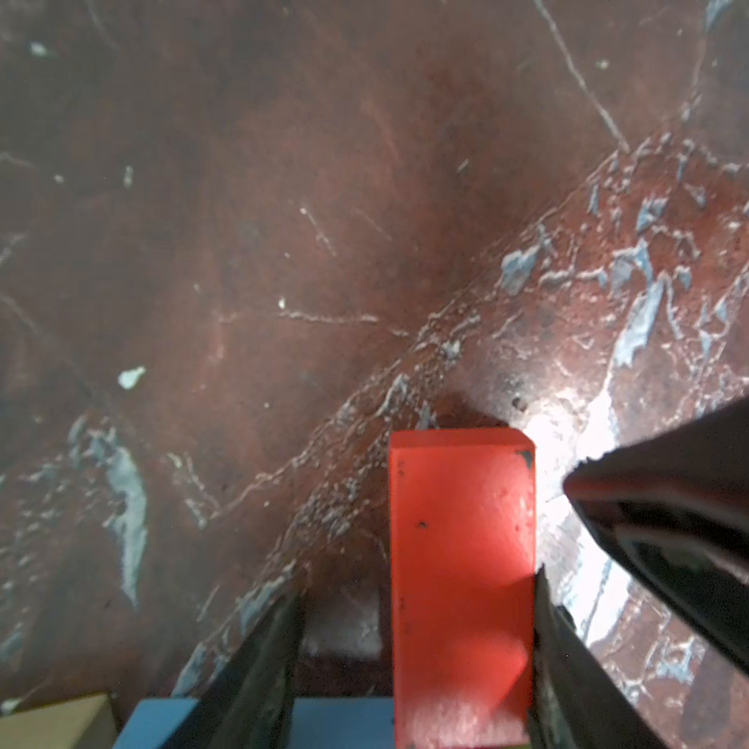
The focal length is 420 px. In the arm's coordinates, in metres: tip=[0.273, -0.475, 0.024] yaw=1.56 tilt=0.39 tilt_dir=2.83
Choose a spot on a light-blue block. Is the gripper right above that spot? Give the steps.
Light-blue block: at (337, 721)
Where the gripper would land: (410, 609)
Offset right in the picture ~ -0.017 m
Offset up in the picture ~ -0.023 m
Picture right, in the arm's axes = (cos(yaw), sin(yaw)) = (cos(1.56), sin(1.56)) = (0.011, 1.000)
Picture up, in the arm's axes = (-sin(yaw), cos(yaw)) = (-1.000, 0.011)
Move = offset right * picture right + offset up * picture up = -0.017 * (0.011, 1.000) + (-0.023) * (-1.000, 0.011) = (0.023, -0.017) m
Goal = tip + move = (0.273, -0.475) + (0.023, -0.017) = (0.296, -0.492) m
Distance to move = sqrt(0.023**2 + (-0.017)**2) = 0.029 m
Lined up (within 0.02 m)? 0.029 >= 0.02, so no
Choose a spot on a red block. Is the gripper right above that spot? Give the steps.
Red block: at (462, 474)
Where the gripper would land: (410, 609)
Offset right in the picture ~ 0.009 m
Offset up in the picture ~ 0.033 m
Picture right, in the arm's axes = (cos(yaw), sin(yaw)) = (cos(1.56), sin(1.56)) = (0.011, 1.000)
Picture up, in the arm's axes = (-sin(yaw), cos(yaw)) = (-1.000, 0.011)
Move = offset right * picture right + offset up * picture up = 0.009 * (0.011, 1.000) + 0.033 * (-1.000, 0.011) = (-0.033, 0.009) m
Goal = tip + move = (0.273, -0.475) + (-0.033, 0.009) = (0.240, -0.466) m
Distance to move = sqrt((-0.033)**2 + 0.009**2) = 0.034 m
Lined up (within 0.02 m)? 0.034 >= 0.02, so no
